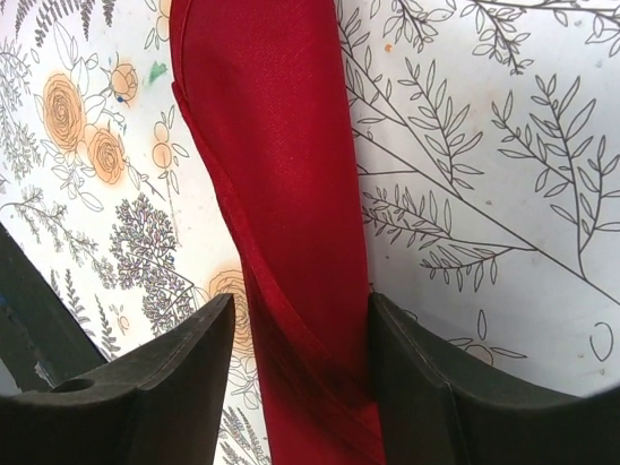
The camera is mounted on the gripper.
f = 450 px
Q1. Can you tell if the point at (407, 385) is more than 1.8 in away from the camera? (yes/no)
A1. Yes

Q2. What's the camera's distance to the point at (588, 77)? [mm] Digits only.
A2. 108

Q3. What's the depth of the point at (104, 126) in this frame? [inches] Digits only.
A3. 9

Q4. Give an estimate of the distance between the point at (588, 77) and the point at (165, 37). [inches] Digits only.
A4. 6

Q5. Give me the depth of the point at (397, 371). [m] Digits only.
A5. 0.10

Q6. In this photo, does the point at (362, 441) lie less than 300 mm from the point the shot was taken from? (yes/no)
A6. Yes

